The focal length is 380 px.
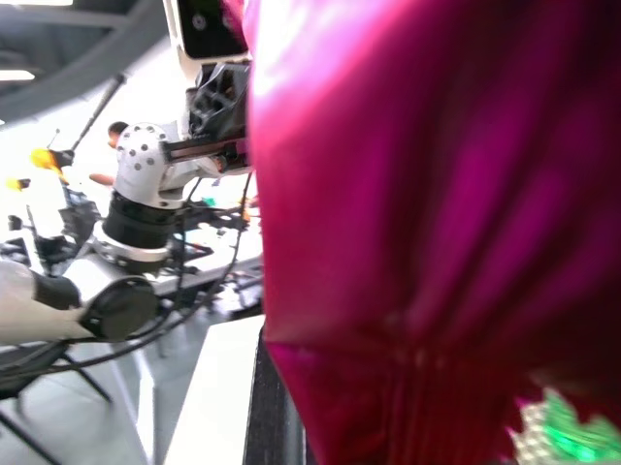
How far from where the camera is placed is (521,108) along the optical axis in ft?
0.20

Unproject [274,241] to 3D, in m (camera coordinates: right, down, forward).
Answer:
(-0.005, 0.002, 0.067)

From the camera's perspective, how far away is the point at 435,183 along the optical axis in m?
0.07

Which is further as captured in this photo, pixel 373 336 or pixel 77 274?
pixel 77 274

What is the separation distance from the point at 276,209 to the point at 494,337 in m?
0.04

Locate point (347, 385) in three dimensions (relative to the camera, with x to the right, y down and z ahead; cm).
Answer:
(0.7, 2.5, 6.1)

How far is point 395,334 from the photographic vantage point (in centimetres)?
6.2

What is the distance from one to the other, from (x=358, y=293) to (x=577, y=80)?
0.05 meters

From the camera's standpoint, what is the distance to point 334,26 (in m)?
0.07

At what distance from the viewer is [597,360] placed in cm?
6.6

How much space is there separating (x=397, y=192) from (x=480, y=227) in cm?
1.5

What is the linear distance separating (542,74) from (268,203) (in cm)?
4.9

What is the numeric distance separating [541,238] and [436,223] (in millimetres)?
19

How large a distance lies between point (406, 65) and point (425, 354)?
0.05 m

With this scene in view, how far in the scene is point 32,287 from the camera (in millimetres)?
293

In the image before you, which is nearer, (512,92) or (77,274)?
(512,92)

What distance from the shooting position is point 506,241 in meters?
0.06

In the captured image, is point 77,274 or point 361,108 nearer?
point 361,108

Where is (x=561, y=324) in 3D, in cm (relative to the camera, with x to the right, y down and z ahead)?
(4.4, 1.6, 6.5)

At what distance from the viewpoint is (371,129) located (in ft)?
0.22

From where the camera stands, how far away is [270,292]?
0.07 meters
